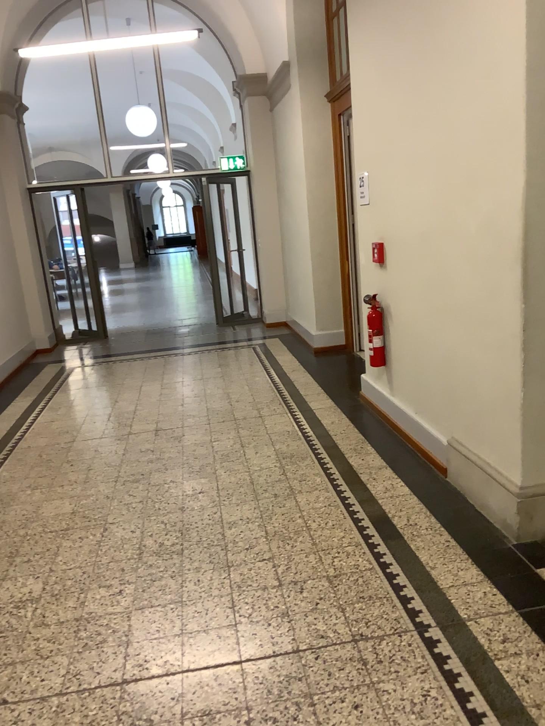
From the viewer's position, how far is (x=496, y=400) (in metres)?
2.67

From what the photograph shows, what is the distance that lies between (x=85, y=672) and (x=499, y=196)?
2.39 meters

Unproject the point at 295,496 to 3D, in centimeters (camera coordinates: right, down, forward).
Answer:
(12, 73, 327)

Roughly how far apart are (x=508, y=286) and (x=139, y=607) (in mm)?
1982

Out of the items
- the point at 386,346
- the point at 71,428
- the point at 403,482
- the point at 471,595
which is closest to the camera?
the point at 471,595

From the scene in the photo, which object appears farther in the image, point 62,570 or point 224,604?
point 62,570

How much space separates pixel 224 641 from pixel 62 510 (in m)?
1.52

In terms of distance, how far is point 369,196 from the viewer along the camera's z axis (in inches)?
165

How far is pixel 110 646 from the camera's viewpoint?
7.22ft

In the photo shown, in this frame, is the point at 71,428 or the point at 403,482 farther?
the point at 71,428

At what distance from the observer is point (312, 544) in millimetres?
2762

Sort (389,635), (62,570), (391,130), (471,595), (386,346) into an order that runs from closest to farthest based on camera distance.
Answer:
(389,635)
(471,595)
(62,570)
(391,130)
(386,346)

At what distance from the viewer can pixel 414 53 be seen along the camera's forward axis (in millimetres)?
3104

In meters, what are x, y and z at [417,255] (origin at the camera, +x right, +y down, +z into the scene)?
(0.82, -0.60, 3.44)

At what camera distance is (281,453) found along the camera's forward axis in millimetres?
3883

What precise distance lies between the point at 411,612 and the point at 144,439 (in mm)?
2574

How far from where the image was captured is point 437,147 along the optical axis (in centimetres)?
299

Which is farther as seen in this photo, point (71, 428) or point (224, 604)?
point (71, 428)

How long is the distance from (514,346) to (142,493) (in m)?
2.17

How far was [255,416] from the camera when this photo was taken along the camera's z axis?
462 centimetres

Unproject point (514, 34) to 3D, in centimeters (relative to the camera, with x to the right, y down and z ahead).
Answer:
(90, -122, 225)

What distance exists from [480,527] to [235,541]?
113cm

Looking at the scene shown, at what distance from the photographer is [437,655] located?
201cm
